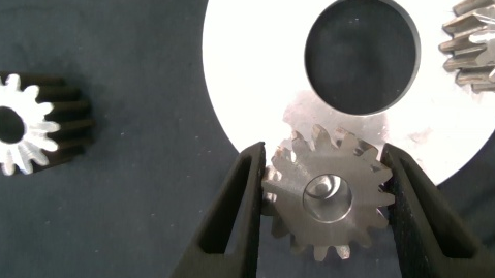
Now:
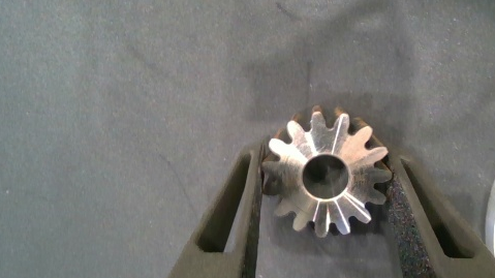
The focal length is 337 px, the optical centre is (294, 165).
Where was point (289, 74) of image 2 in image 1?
[7, 60]
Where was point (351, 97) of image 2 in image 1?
[61, 62]
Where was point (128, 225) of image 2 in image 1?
out of view
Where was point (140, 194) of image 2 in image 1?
out of view
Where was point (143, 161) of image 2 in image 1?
out of view
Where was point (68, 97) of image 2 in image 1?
out of view
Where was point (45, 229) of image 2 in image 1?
out of view
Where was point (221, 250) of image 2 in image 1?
on the gripper
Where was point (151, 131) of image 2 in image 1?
out of view
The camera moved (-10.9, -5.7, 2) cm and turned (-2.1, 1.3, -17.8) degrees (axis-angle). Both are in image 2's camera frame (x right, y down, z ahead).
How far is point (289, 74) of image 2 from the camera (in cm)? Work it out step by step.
Match in image 1: (7, 60)
Lens distortion: small
Corrected for the turn = (7, 60) rotated by (2.1, -1.3, 17.8) degrees = (38, -43)
Disparity in x = 38 − 289 = -251 px
Pixels from centre = 38 − 294 = -256 px
Depth = (focal length × move right − pixels from centre × move ahead) ÷ disparity = (337 × (-10.9) − (-256) × 2) ÷ (-251) = (-3673.3 − (-512)) ÷ (-251) = -3161.3 ÷ (-251) = 12.6 cm
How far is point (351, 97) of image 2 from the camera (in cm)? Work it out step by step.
Match in image 1: (61, 62)
Lens distortion: small
Corrected for the turn = (61, 62) rotated by (2.1, -1.3, 17.8) degrees = (92, -23)
Disparity in x = 92 − 351 = -259 px
Pixels from centre = 92 − 294 = -202 px
Depth = (focal length × move right − pixels from centre × move ahead) ÷ disparity = (337 × (-10.9) − (-202) × 2) ÷ (-259) = (-3673.3 − (-404)) ÷ (-259) = -3269.3 ÷ (-259) = 12.6 cm
